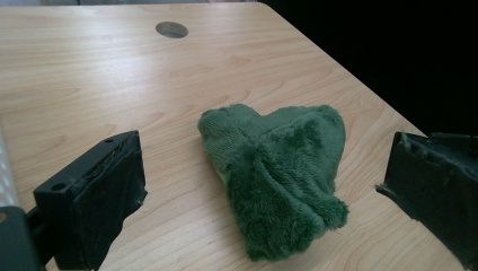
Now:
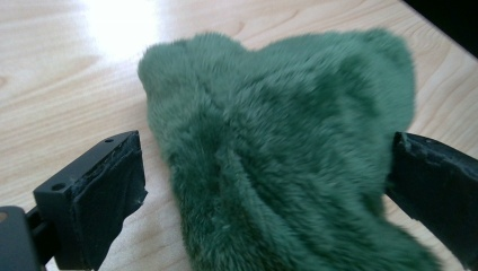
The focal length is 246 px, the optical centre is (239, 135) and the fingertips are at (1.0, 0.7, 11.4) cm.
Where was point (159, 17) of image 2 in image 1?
[196, 88]
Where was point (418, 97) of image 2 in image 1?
[361, 140]
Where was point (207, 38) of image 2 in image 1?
[237, 108]
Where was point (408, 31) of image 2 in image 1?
[357, 96]
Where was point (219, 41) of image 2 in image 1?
[244, 109]
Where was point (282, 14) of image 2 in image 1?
[273, 84]
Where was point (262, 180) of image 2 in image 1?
[273, 172]
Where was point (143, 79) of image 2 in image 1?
[202, 128]
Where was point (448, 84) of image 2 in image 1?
[382, 131]
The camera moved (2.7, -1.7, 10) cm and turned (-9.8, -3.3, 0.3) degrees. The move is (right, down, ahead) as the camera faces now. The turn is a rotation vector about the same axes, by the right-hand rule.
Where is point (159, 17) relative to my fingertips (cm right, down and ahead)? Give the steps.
Match in image 1: (196, 88)
Lens distortion: small
With the camera's turn undone = (196, 88) rotated by (9.8, 3.3, -0.3) degrees = (208, 43)
Disparity in x = 208 - 159 = 49 px
Pixels from centre = 208 - 239 = -31 px
Depth = (focal length × move right - pixels from centre × move ahead) / disparity = (246 × 2.7 - (-31) × 10) / 49 = (664.2 - (-310)) / 49 = 974.2 / 49 = 19.9 cm
Right of the camera ≈ -6.5 cm
Down from the camera ≈ -9.7 cm
Offset = (right, down, depth) - fingertips = (-6.5, -9.7, 19.9) - (1.0, 0.7, 11.4) = (-7.5, -10.4, 8.5) cm
If I closed now, would that point be between the fingertips? no
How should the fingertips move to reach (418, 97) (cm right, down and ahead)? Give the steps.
Match in image 1: (361, 140)
Lens distortion: small
With the camera's turn undone = (361, 140) rotated by (9.8, 3.3, -0.3) degrees = (381, 96)
Disparity in x = 381 - 418 = -37 px
Pixels from centre = 381 - 239 = 142 px
Depth = (focal length × move right - pixels from centre × move ahead) / disparity = (246 × 2.7 - 142 × 10) / (-37) = (664.2 - 1420) / (-37) = -755.8 / (-37) = 20.4 cm
Right of the camera ≈ 15.1 cm
Down from the camera ≈ -3.2 cm
Offset = (right, down, depth) - fingertips = (15.1, -3.2, 20.4) - (1.0, 0.7, 11.4) = (14.1, -3.9, 9.0) cm
If I closed now, would that point be between the fingertips? no
